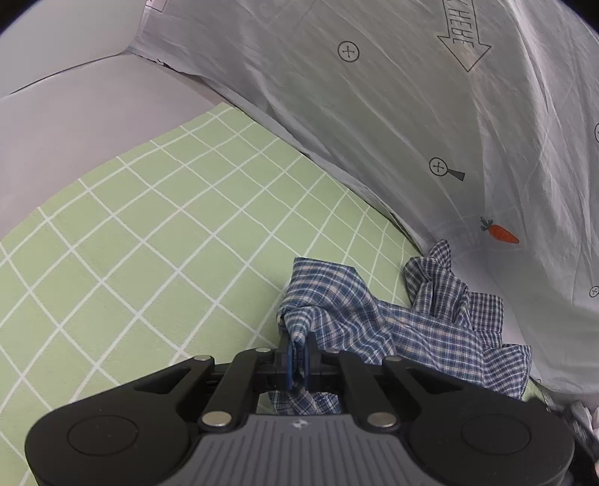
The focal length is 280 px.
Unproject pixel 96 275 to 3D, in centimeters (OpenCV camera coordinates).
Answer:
(-14.4, 0.6, 15.7)

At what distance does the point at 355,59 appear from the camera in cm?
28.3

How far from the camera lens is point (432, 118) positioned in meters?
0.290

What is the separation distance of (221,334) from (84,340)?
98 millimetres

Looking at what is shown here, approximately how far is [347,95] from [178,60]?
0.296 meters

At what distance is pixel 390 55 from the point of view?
261mm

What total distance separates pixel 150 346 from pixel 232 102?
34.2 cm

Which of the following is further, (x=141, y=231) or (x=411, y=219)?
(x=411, y=219)

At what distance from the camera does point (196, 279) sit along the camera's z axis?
0.655 feet

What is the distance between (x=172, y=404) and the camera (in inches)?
2.40

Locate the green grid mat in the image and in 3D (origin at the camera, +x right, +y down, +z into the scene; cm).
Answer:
(149, 242), at (-11.7, -1.8, 19.2)

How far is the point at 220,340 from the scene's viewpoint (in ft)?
0.613

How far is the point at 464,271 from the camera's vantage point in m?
0.426

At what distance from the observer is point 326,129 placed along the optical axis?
36.1cm

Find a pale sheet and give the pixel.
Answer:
[412,112]

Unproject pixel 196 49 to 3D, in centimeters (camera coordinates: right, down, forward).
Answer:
(-17.7, -36.4, 33.9)

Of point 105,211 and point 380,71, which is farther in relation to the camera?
point 380,71

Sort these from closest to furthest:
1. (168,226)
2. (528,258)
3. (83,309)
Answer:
(83,309)
(168,226)
(528,258)

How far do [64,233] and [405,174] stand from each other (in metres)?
0.400
